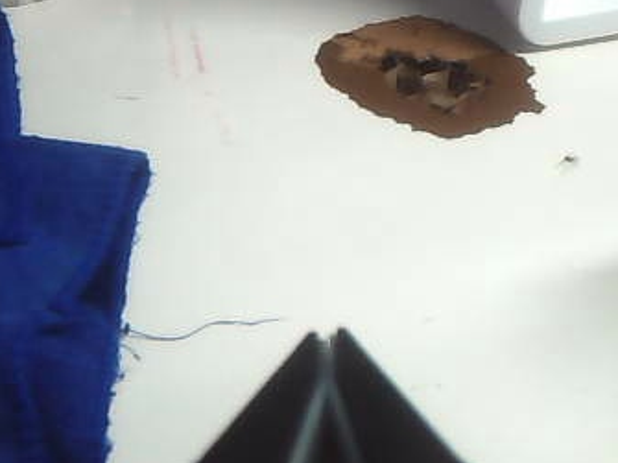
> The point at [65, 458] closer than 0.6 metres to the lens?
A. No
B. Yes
B.
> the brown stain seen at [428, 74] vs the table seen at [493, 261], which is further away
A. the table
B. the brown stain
B.
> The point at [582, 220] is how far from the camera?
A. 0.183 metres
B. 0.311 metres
B.
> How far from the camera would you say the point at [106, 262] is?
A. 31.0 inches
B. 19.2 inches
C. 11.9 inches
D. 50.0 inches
C.
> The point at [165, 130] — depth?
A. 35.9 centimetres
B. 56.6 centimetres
A.
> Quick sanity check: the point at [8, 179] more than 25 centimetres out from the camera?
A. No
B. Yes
B.
